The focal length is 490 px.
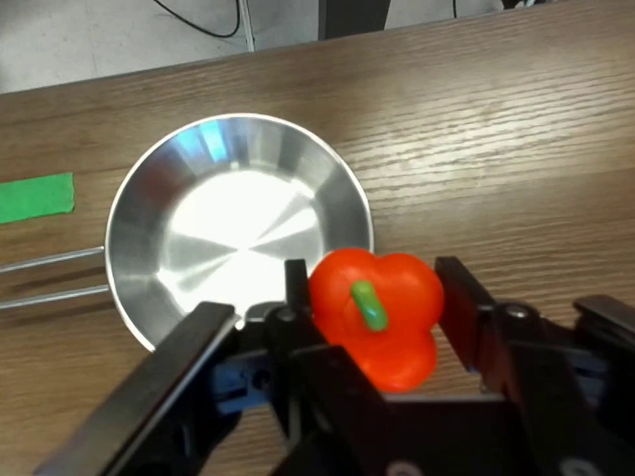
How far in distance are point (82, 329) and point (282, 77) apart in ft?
0.596

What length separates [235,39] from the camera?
3.186ft

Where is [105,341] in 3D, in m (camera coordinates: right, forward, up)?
(-0.114, 0.255, -0.056)

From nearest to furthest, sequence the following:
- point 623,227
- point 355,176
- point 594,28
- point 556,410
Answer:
point 556,410
point 355,176
point 623,227
point 594,28

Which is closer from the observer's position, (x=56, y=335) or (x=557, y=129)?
(x=56, y=335)

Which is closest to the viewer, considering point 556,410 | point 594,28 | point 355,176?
point 556,410

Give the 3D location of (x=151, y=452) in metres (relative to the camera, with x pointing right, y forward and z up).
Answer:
(-0.028, 0.080, -0.036)

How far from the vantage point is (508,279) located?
26.5 centimetres

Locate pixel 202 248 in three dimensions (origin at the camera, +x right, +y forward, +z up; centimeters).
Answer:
(-6.3, 26.4, -0.6)

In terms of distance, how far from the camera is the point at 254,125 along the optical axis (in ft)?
0.838

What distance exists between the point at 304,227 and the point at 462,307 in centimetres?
13.0

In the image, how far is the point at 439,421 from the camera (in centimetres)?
9.2

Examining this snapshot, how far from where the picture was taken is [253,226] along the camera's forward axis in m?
0.267

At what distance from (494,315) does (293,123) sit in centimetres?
15.6

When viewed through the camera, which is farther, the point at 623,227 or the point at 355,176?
the point at 623,227

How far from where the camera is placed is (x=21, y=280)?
260 millimetres

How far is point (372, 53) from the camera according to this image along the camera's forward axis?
0.943 feet

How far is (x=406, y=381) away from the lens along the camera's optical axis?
161 millimetres

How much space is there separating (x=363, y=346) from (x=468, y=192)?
0.471 feet

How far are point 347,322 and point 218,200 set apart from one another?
133 mm

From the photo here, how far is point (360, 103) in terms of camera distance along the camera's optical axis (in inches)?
11.10

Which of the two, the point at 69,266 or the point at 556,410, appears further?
the point at 69,266

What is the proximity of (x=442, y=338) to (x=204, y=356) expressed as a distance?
182mm
